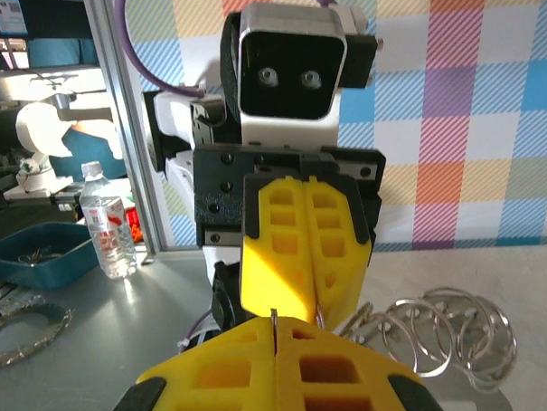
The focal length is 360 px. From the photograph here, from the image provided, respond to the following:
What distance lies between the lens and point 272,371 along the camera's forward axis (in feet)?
0.214

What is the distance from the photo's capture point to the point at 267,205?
0.144m

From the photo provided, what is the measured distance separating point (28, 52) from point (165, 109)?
0.541 m

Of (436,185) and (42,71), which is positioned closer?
(436,185)

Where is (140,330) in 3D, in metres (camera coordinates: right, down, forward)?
(-0.209, 0.197, 0.555)

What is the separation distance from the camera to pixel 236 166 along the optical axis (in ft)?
0.571

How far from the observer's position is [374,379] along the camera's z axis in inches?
2.45

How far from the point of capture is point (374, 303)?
0.572 meters

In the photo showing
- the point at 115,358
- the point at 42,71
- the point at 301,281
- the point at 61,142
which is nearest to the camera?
the point at 301,281

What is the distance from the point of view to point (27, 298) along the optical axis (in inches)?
25.68

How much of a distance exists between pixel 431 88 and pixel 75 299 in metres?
0.751

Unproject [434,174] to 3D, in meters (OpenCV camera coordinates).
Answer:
(0.317, -0.062, 0.701)

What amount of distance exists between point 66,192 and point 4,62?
0.490 meters

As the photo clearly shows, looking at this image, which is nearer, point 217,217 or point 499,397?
point 217,217

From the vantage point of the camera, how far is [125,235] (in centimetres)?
68.0

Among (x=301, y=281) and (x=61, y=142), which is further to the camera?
(x=61, y=142)

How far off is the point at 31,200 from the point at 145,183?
674mm

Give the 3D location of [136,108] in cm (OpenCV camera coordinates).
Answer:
(-26.3, -18.8, 68.0)

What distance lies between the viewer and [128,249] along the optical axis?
69.4cm

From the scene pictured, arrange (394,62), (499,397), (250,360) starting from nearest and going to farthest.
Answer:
(250,360) → (499,397) → (394,62)

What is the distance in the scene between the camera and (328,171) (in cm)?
16.7

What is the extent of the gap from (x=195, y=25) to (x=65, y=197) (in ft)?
2.636
